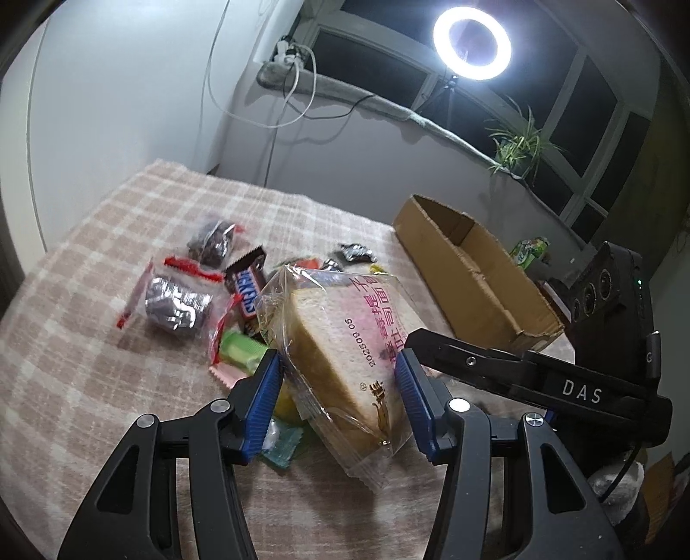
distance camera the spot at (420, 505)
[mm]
117 millimeters, roughly.
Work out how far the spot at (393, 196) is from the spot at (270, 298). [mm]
Straight line: 715 millimeters.
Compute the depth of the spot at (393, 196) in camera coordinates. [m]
Approximately 0.755 meters.
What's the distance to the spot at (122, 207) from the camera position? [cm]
About 20.0 centimeters.
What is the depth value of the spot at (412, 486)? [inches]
The depth is 5.0 inches.
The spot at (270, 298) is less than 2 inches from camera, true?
no
